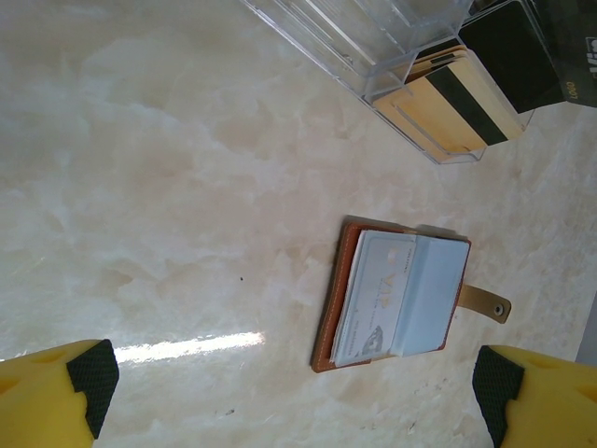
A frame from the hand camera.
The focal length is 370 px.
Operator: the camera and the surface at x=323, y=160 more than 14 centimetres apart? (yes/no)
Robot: yes
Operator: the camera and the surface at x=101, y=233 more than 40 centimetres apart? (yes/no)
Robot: no
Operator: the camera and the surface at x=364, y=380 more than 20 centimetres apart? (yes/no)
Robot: yes
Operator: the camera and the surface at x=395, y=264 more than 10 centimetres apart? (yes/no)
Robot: yes
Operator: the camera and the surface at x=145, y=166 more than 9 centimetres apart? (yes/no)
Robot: yes
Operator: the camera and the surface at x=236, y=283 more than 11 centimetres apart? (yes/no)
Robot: yes
